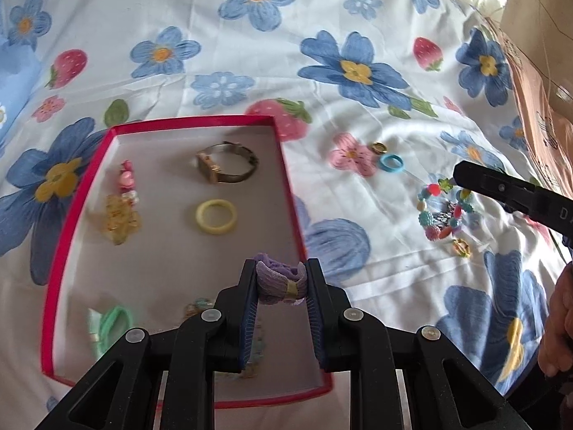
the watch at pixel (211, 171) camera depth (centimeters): 24
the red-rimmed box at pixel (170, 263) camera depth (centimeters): 20
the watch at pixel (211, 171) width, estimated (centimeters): 7
